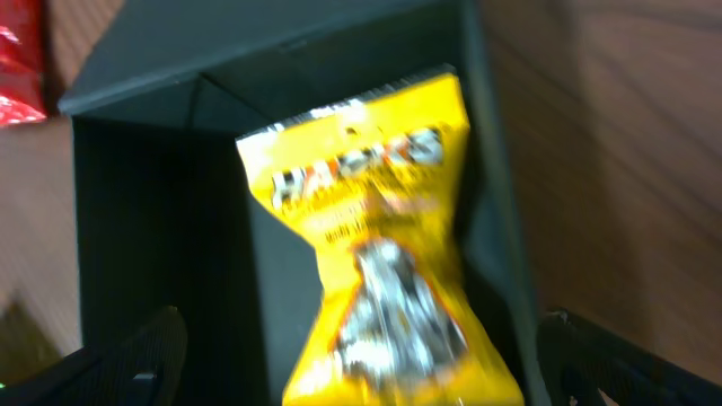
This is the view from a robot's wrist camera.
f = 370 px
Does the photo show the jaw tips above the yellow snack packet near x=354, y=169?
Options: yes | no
no
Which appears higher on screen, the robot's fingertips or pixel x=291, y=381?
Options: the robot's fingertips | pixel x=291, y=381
the robot's fingertips
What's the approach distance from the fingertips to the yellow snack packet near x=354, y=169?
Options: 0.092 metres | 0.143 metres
0.092 metres
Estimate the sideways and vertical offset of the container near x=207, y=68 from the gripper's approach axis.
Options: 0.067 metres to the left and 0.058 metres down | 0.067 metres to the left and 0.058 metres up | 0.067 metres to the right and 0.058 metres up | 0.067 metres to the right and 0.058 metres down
0.067 metres to the left and 0.058 metres up
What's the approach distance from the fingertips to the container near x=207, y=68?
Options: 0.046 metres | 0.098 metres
0.098 metres
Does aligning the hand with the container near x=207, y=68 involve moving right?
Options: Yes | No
No
